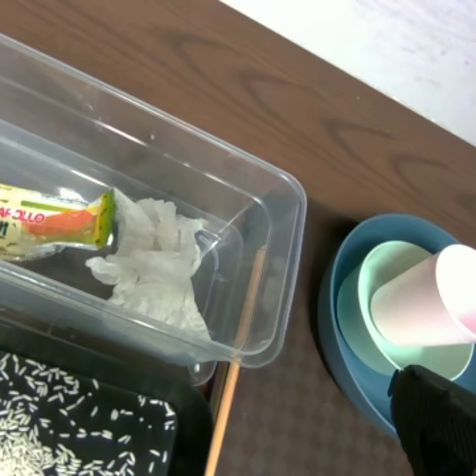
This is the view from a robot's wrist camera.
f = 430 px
If this photo were printed across a two-page spread, which page would the yellow-green snack wrapper be on, left or right?
(A) left
(B) right
-> A
If the camera were level and pointing due south, would the yellow-green snack wrapper be toward the east or west?
(A) west
(B) east
-> B
